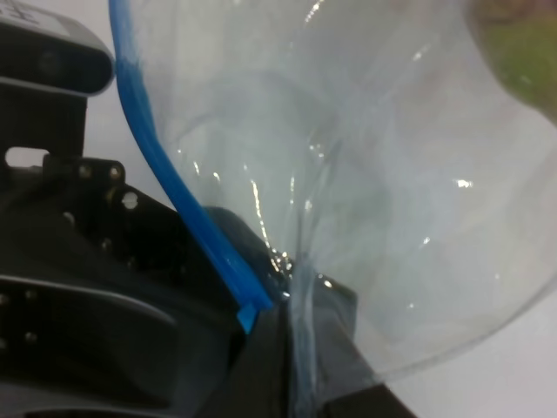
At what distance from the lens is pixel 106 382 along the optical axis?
0.10m

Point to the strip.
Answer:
(164, 173)
